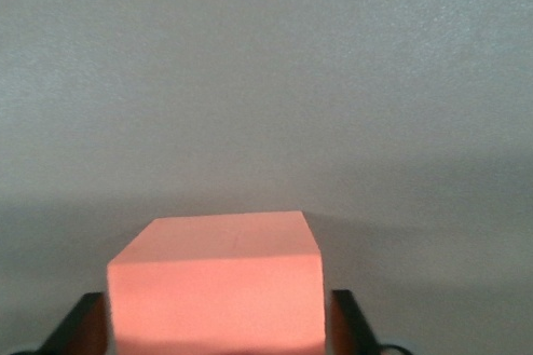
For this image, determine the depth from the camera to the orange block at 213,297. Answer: 11.3 cm, roughly.
